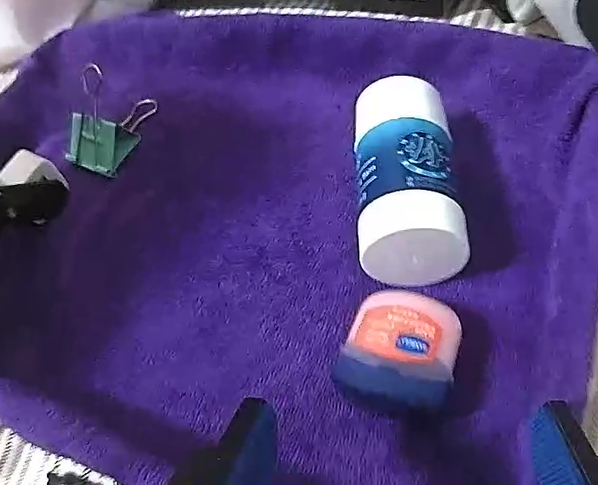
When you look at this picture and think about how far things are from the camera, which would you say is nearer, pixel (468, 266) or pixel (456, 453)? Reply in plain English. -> Between pixel (468, 266) and pixel (456, 453), the one closer to the camera is pixel (456, 453).
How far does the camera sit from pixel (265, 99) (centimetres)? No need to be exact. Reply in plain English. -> Pixel (265, 99) lies at roughly 25 centimetres from the camera.
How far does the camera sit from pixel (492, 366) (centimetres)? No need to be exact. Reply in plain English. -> The estimated depth of pixel (492, 366) from the camera is 15 centimetres.
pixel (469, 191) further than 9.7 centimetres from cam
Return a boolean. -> True
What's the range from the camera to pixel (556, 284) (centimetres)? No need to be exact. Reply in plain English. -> From the lens, pixel (556, 284) is about 14 centimetres away.
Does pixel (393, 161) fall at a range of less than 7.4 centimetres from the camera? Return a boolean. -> False
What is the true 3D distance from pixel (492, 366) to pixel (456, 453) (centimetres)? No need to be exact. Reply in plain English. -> The vector from pixel (492, 366) to pixel (456, 453) has a length of 3 centimetres.
